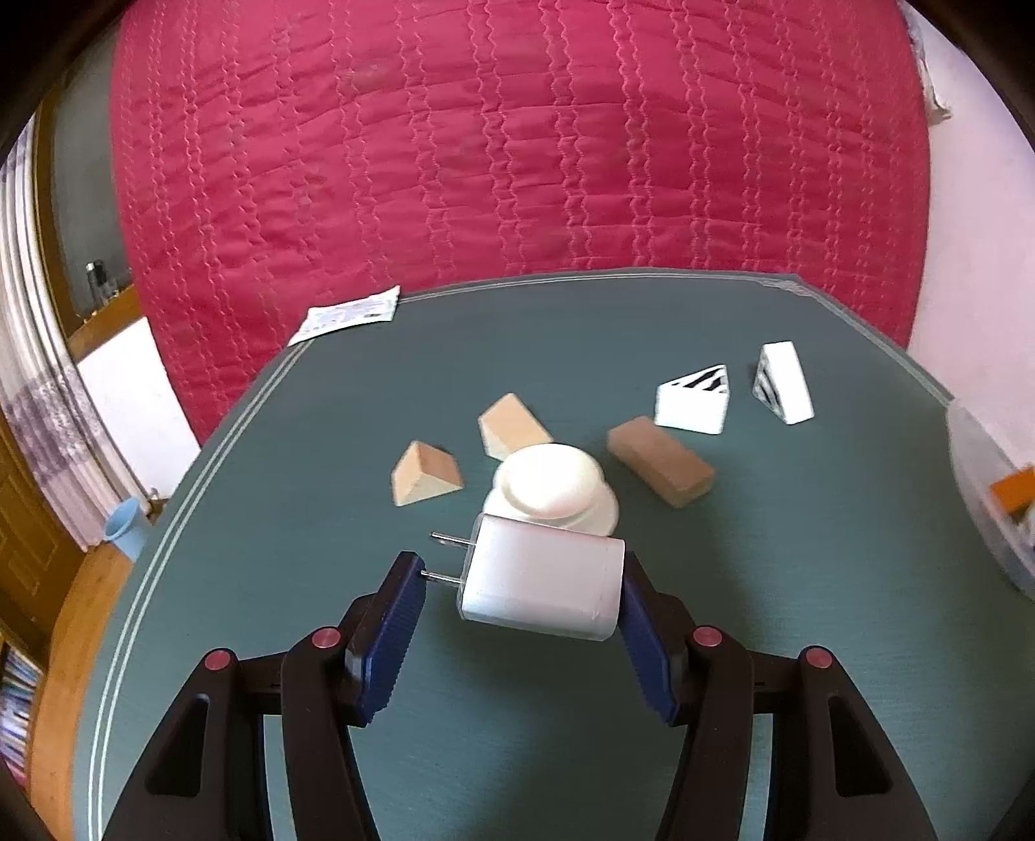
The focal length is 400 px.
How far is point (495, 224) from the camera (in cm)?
50.5
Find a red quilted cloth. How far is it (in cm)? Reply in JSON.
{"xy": [307, 152], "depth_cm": 40.2}
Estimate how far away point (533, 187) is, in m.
0.476
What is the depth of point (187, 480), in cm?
25.9
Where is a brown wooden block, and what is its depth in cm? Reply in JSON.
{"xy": [677, 474], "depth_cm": 19.5}
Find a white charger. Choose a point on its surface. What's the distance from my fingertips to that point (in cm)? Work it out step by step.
Where the fingertips would meet: pixel (521, 560), depth ≈ 13.1 cm
White charger: pixel (530, 576), depth ≈ 10.5 cm
Ahead = object depth - fingertip depth = 10.5 - 13.1 = -2.6 cm
Right of the fingertips ≈ 0.2 cm
Down from the fingertips ≈ -0.2 cm
Straight-line distance = √(ahead² + right² + down²) = √((-2.6)² + 0.2² + (-0.2)²) = 2.6 cm
